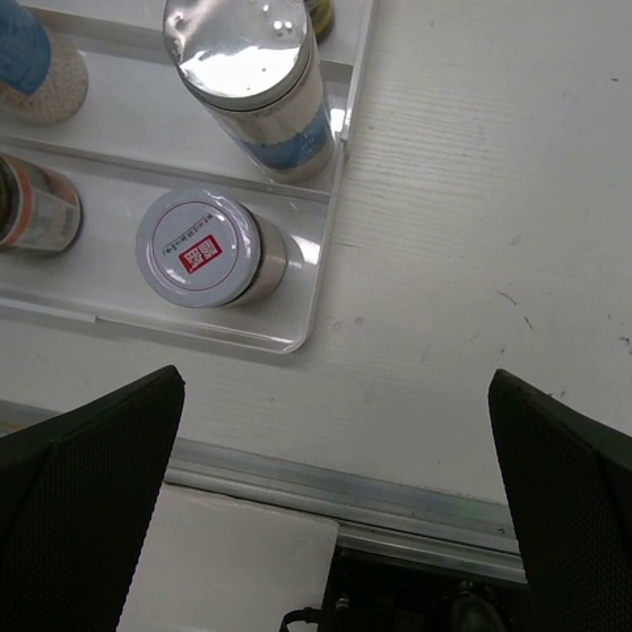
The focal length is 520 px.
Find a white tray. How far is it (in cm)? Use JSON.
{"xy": [137, 144], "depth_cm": 35.0}
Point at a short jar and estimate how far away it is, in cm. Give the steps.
Position in the image: (207, 253)
Edges: (211, 190), (211, 307)
Size in pixels = 307 - 190 = 117 px
Physical size: about 5.8 cm
Depth = focal length * physical size / size in pixels = 520 * 5.8 / 117 = 25.8 cm
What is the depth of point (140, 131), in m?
0.349
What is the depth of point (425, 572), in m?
0.358
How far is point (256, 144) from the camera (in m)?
0.253
